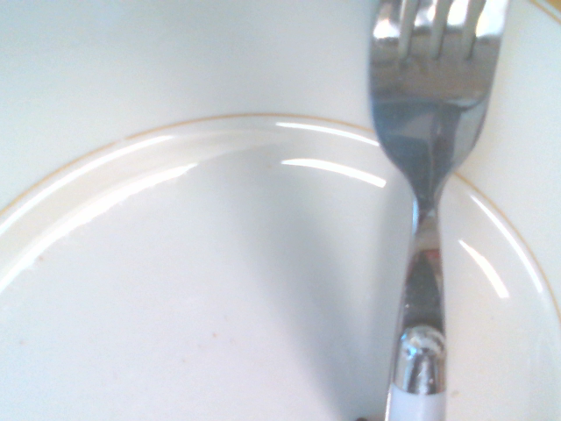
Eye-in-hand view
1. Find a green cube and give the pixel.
Not in the image.
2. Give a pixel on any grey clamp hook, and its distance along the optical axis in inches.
Not in frame.
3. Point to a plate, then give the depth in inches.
[219, 307], 5.3 inches
